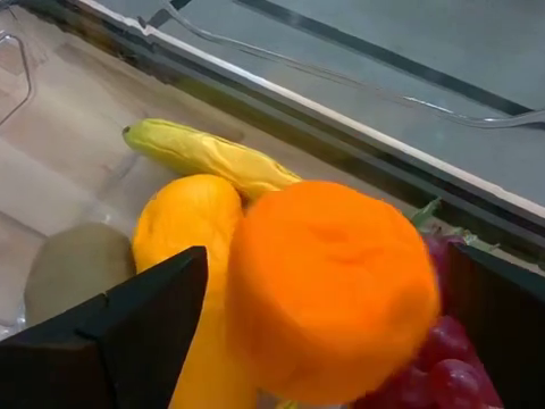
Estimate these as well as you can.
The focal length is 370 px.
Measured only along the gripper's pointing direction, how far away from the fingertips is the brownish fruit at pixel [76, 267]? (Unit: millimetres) 37 millimetres
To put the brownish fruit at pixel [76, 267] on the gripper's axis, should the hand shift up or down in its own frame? Down
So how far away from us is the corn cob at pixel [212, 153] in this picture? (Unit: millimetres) 195 millimetres
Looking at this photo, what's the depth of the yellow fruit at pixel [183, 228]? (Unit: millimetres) 161 millimetres
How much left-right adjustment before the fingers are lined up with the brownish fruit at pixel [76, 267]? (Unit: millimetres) Left 104 millimetres
